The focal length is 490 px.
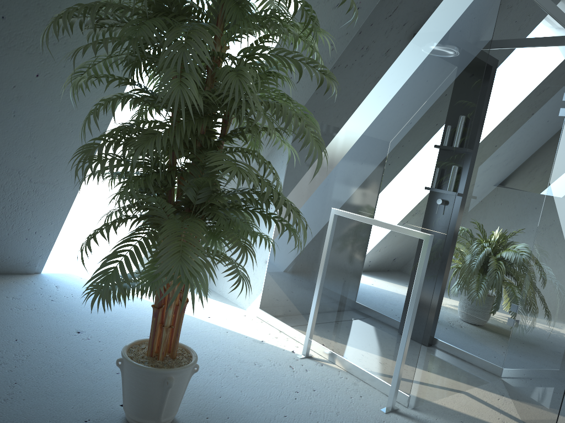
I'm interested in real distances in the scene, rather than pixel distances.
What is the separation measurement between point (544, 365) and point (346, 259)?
1089 mm

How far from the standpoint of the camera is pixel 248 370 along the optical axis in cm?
245

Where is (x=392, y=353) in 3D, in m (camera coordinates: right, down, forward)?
(0.56, 0.72, 2.48)

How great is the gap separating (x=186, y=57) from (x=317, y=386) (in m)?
1.73

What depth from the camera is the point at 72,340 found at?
241 centimetres

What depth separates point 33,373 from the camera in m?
2.04

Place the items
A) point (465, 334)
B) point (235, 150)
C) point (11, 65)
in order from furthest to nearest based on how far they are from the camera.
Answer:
point (465, 334) → point (11, 65) → point (235, 150)

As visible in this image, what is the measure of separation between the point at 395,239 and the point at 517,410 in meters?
1.13

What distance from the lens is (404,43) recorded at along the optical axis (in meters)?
2.57

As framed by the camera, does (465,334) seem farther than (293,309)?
Yes

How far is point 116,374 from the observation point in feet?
7.10

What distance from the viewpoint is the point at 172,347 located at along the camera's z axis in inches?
73.0

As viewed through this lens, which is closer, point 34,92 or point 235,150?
point 235,150

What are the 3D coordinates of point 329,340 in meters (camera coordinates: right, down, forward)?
(0.27, 0.74, 2.80)

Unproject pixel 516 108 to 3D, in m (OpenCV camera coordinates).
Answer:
(1.49, -0.66, 3.10)

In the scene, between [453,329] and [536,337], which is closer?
[536,337]

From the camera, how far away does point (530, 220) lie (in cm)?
299

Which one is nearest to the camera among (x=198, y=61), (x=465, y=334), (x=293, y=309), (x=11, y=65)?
(x=198, y=61)

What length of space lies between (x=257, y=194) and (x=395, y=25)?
1.54m

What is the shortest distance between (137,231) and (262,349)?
52.8 inches

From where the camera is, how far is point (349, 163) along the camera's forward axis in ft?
9.14

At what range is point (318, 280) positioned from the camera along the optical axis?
2724 millimetres

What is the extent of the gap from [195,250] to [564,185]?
2168 millimetres
